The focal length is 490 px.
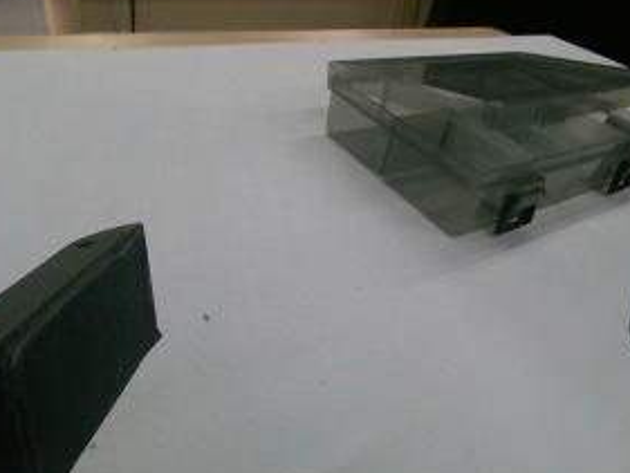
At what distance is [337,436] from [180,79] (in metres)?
0.300

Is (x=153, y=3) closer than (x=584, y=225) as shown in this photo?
No

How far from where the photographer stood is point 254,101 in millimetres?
358

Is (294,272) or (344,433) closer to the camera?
(344,433)

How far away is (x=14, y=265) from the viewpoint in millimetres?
202

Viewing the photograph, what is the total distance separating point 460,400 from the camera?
17.8 centimetres

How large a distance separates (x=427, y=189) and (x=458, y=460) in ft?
0.471

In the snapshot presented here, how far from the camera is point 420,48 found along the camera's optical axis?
54.2 cm

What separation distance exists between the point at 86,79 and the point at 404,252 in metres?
0.261

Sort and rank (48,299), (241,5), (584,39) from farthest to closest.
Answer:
1. (241,5)
2. (584,39)
3. (48,299)

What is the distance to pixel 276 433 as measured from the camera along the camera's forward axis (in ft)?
0.522

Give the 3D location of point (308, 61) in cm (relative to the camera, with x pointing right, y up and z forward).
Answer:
(-0.6, 16.1, 44.7)

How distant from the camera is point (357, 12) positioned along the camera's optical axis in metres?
1.887

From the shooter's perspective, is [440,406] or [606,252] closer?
[440,406]

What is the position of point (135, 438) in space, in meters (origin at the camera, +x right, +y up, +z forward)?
(-0.055, -0.062, 0.153)

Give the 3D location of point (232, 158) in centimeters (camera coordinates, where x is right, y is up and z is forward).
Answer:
(-4.9, 4.7, 29.1)

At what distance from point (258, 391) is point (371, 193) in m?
0.144

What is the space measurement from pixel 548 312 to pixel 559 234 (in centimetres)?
7.3

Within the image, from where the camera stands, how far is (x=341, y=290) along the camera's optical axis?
216 mm

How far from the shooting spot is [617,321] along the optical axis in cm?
22.3

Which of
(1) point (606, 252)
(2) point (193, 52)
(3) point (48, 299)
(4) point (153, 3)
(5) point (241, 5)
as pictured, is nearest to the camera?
(3) point (48, 299)

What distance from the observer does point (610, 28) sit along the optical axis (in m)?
1.034

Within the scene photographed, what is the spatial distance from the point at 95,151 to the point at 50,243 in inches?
3.16
